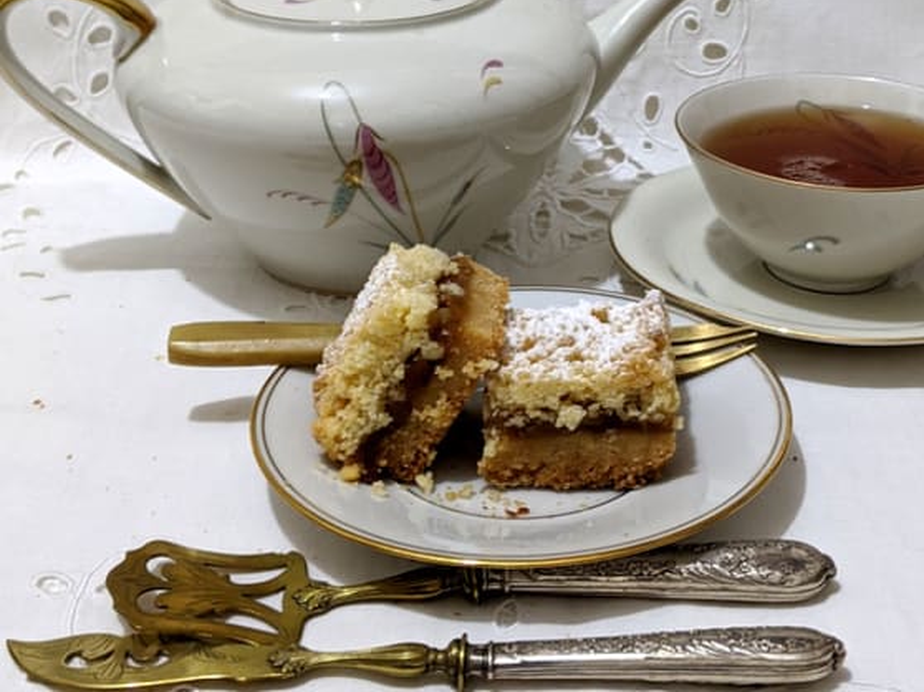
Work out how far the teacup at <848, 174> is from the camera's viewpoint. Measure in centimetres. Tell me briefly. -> Roughly 55.4 centimetres.
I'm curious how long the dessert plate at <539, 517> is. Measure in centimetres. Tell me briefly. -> That's around 12.6 centimetres.
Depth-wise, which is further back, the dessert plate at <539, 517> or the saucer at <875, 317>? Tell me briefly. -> That would be the saucer.
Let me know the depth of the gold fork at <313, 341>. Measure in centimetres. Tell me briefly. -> 49.9 centimetres or so.
